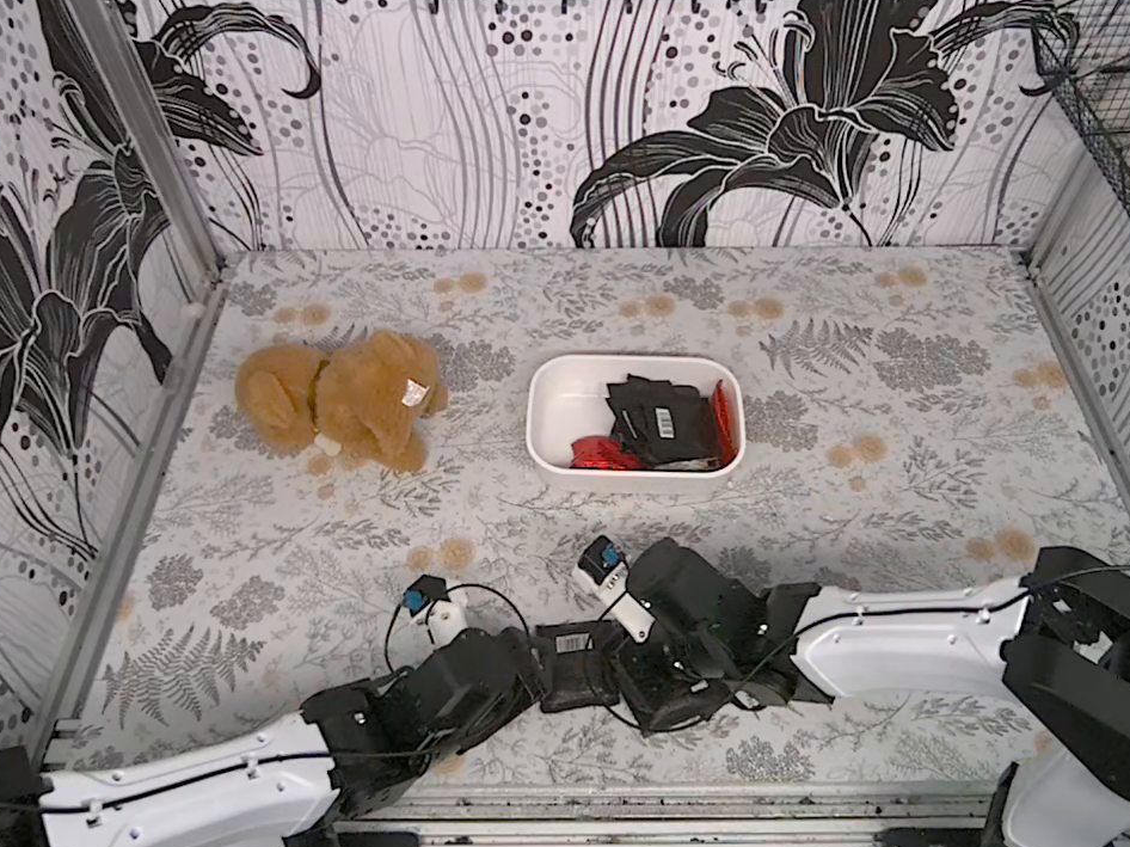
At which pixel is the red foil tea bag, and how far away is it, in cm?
(587, 450), 100.2 cm
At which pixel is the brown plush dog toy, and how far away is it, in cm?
(374, 399), 94.3 cm
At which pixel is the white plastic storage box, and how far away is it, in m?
(565, 394), 1.067 m
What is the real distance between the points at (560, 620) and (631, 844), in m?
0.214
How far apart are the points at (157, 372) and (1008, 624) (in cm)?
104.6
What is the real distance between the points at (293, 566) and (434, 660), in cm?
36.5
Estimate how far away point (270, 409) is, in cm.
95.5
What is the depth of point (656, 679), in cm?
77.9
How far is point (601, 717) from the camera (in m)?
0.841
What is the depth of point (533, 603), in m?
0.916
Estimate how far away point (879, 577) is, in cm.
93.3
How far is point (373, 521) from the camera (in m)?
0.980
